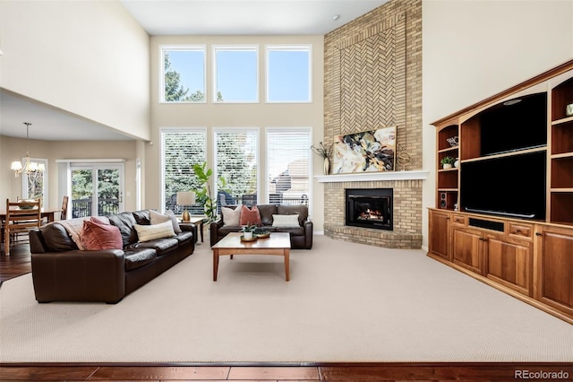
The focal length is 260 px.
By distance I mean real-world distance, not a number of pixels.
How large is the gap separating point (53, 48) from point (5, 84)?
3.67ft

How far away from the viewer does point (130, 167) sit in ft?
25.6

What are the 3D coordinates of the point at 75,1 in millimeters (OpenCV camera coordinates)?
(-3620, -3251, 4426)

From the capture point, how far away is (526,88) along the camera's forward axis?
3.02m

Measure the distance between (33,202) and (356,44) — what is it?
27.0 feet

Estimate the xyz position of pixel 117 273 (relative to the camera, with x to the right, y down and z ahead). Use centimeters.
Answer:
(-191, 93, 291)

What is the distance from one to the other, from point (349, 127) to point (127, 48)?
223 inches

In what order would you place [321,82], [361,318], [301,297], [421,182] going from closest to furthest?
1. [361,318]
2. [301,297]
3. [421,182]
4. [321,82]

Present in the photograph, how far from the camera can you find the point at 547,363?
1883mm

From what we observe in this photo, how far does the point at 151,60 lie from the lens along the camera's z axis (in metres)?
7.20

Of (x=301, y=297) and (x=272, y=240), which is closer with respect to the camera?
(x=301, y=297)

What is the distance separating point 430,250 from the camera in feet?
15.8

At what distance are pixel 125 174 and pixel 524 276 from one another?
914 centimetres

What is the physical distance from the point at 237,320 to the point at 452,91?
17.2 feet

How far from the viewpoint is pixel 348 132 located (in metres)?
6.64

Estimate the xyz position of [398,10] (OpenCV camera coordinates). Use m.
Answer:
(2.53, -4.06, 5.80)

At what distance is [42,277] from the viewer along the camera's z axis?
2865mm

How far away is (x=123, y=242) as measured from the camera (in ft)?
12.7

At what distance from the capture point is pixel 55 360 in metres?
1.94

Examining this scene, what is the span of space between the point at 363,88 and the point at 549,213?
4627mm

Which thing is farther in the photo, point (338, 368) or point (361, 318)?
point (361, 318)

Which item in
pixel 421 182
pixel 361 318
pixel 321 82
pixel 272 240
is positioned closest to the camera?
pixel 361 318

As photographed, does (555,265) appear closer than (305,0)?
Yes
